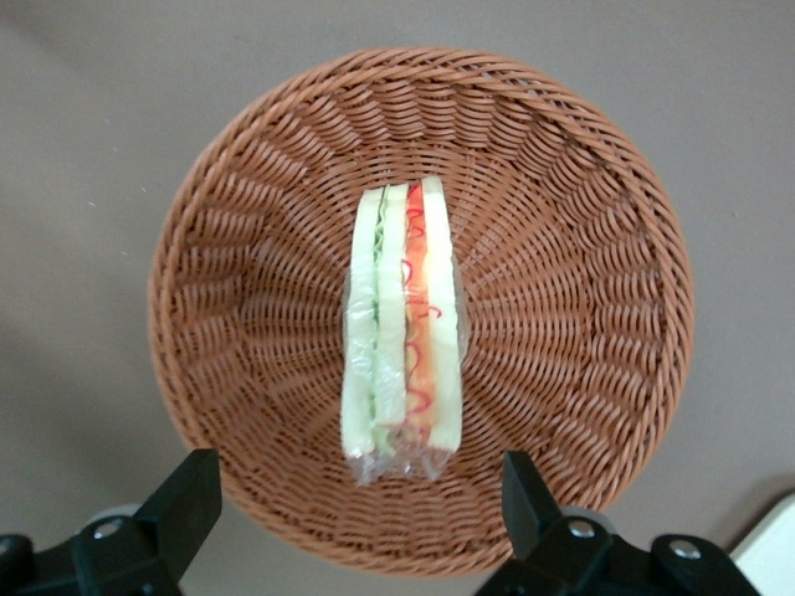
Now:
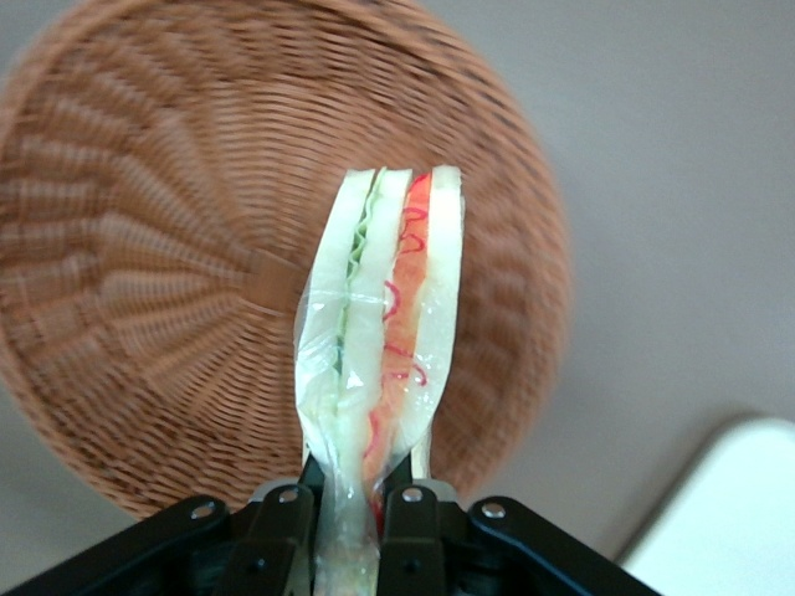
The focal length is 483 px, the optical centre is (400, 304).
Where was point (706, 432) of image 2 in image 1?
[767, 496]
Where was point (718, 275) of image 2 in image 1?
out of view
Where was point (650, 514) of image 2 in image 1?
hidden
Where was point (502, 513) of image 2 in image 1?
on the gripper
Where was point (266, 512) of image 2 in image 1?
on the gripper
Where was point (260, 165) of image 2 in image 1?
hidden
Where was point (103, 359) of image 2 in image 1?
[239, 373]
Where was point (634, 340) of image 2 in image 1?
[713, 406]
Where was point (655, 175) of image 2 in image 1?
[749, 266]
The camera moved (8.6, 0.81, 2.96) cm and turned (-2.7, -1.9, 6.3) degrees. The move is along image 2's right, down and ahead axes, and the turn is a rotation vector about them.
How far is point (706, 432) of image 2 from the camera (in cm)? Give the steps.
Match in image 1: (767, 496)
Lens distortion: small
With the camera's turn undone = (767, 496) rotated by (2.7, 1.9, -6.3) degrees = (805, 432)
Parallax in x = 805 − 706 = 99 px
Pixels from centre = 805 − 400 = 405 px
Depth = (focal length × move right − pixels from centre × move ahead) ÷ parallax = (483 × 8.6 − 405 × 2.96) ÷ 99 = (4153.8 − 1198.8) ÷ 99 = 2955 ÷ 99 = 29.8 cm
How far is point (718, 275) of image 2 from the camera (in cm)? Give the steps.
Match in image 1: out of view, so can't triangulate
Depth by eye ≈ 27.5 cm
